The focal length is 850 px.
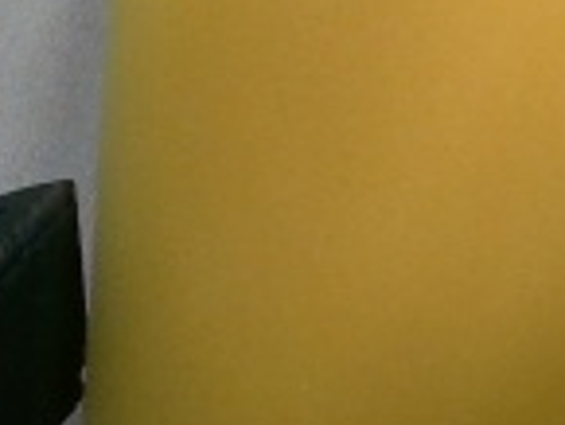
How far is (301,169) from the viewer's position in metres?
0.078

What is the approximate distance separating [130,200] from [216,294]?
12 mm

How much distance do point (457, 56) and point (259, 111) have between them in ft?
0.064

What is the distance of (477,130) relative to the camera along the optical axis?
0.078 meters

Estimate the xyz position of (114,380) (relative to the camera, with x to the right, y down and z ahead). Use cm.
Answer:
(-1.5, 1.6, 8.1)

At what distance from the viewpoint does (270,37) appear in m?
0.080

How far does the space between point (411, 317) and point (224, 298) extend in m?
0.017

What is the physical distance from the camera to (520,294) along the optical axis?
0.077 metres

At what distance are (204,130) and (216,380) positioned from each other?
2.3 cm

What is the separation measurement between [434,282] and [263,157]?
2.0 cm

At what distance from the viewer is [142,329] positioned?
0.080 meters

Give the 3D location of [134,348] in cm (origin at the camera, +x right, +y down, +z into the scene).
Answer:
(-1.4, 1.3, 8.0)

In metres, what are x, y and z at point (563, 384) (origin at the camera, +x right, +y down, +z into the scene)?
(0.025, 0.015, 0.076)

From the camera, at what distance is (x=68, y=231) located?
0.090m

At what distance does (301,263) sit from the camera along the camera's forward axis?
78mm

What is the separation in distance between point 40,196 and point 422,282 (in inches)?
1.58

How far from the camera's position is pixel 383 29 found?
7.9 cm

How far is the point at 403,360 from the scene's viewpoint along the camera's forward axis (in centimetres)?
7.7
